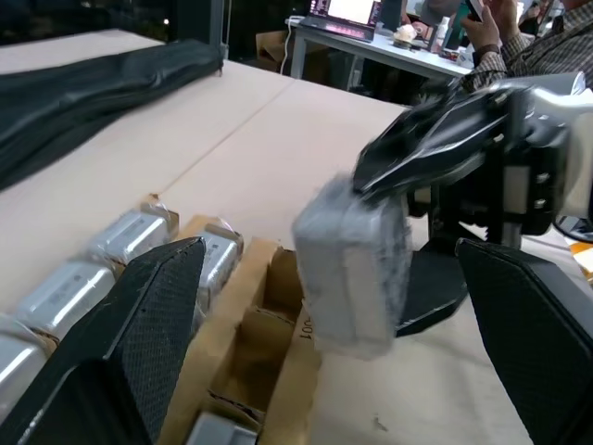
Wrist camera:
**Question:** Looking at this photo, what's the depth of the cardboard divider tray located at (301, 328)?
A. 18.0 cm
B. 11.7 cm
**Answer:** A

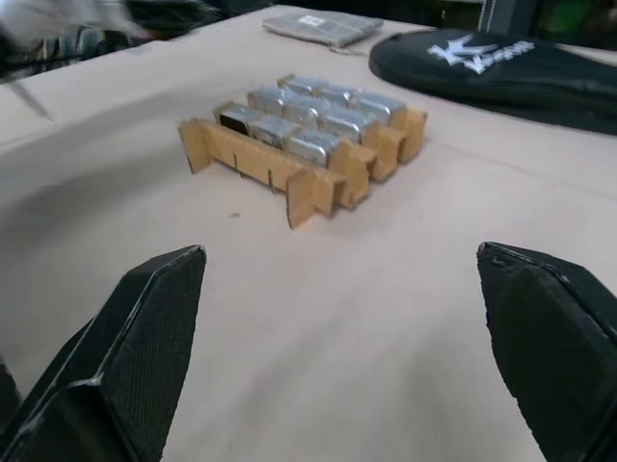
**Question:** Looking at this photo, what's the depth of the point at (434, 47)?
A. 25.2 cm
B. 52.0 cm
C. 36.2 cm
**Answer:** B

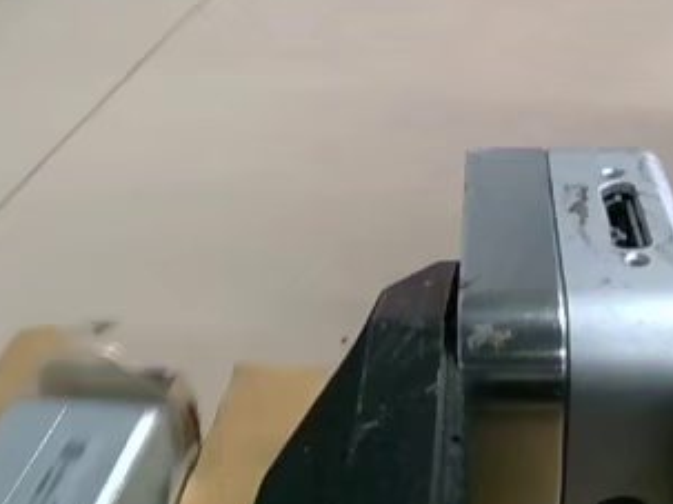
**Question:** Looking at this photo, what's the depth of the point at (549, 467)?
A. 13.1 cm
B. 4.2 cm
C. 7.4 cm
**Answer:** C

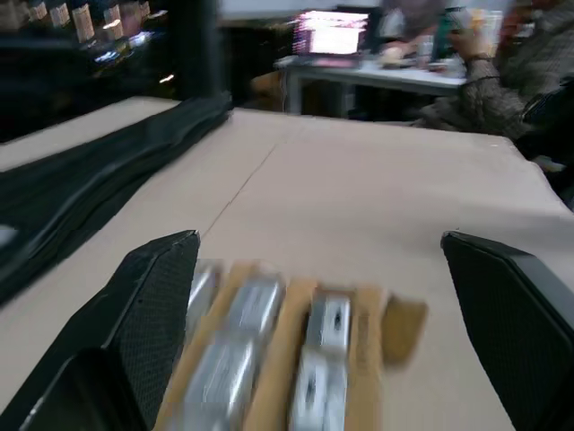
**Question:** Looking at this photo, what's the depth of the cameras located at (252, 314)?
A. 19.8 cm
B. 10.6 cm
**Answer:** A

